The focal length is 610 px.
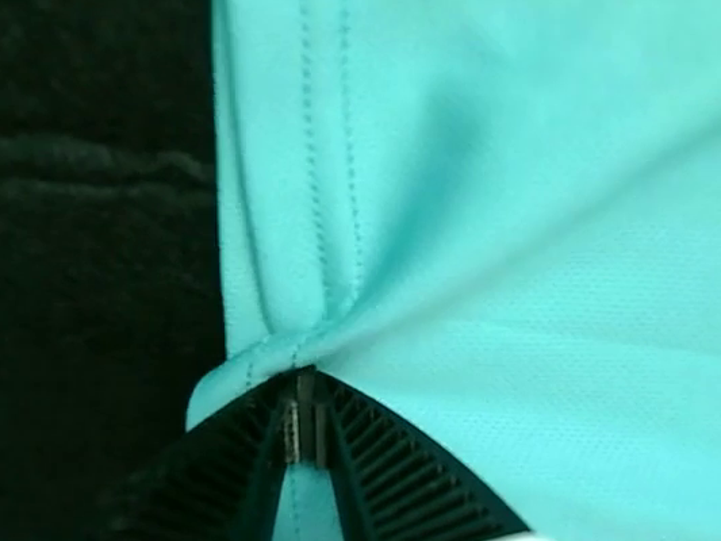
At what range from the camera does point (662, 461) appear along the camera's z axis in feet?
0.49

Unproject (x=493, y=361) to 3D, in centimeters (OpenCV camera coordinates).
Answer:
(3.0, 2.1, 14.0)

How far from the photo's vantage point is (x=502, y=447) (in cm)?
14.3

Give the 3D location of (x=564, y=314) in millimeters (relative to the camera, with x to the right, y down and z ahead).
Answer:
(46, 10, 140)

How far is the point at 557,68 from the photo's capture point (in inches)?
5.14

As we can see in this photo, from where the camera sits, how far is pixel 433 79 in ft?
0.43

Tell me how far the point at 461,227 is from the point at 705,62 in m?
0.06

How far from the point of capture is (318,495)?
0.14 metres

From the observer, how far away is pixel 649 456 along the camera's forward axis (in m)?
0.15

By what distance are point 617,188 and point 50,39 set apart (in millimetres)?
122

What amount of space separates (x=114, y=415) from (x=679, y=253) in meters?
0.14

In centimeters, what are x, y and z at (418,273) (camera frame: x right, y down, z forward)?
(1.2, 0.1, 12.9)

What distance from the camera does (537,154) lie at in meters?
0.13

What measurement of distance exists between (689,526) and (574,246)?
0.249ft

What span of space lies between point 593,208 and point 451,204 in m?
0.03

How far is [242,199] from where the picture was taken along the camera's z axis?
0.13 m

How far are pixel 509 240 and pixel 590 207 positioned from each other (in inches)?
0.78

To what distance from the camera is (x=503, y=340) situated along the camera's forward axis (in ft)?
0.46
